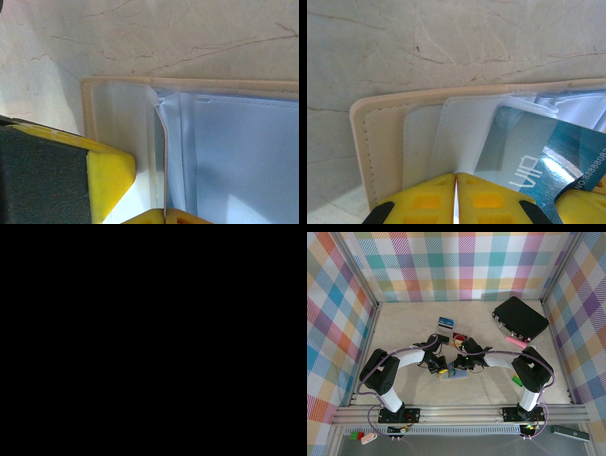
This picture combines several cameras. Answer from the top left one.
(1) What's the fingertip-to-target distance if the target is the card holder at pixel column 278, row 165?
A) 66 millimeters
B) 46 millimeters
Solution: B
